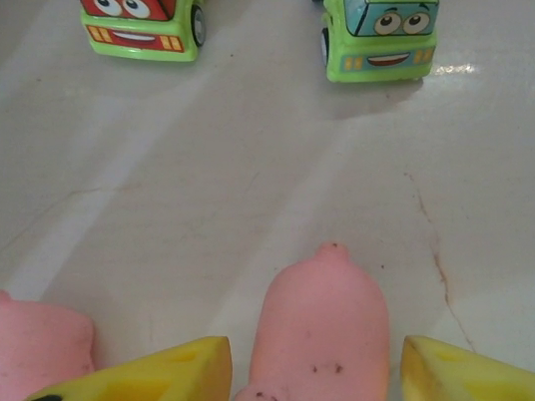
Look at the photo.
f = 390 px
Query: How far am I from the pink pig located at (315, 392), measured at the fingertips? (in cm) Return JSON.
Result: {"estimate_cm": 1.8}
